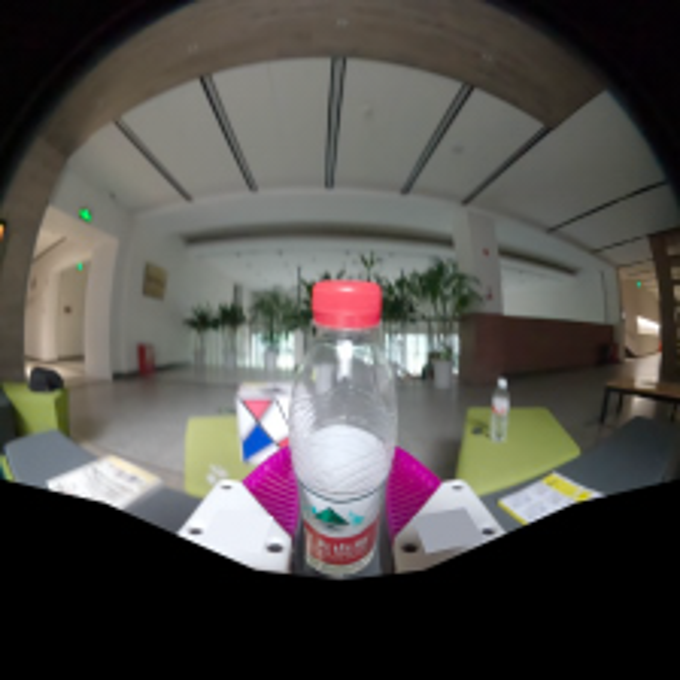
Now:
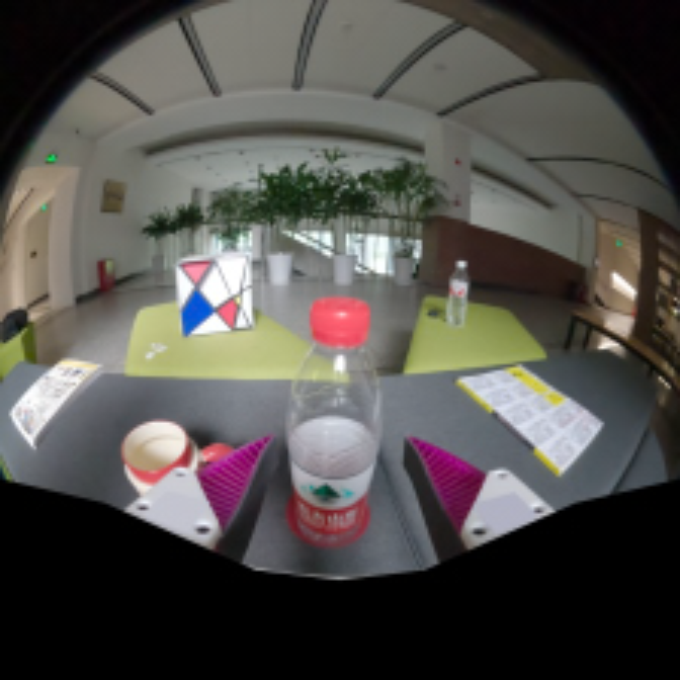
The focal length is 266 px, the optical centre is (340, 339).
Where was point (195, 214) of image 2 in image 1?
[238, 314]
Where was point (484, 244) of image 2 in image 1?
[518, 333]
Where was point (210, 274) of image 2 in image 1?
[271, 411]
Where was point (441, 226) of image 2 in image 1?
[477, 322]
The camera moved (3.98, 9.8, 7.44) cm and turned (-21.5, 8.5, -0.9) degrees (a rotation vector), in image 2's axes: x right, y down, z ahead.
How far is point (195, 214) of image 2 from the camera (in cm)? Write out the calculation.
Same point in image 1: (238, 314)
Lens distortion: too large to triangulate
Depth: about 474.5 cm
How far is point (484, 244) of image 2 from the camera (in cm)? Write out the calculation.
Same point in image 1: (518, 333)
Lens distortion: too large to triangulate
Depth: about 416.1 cm
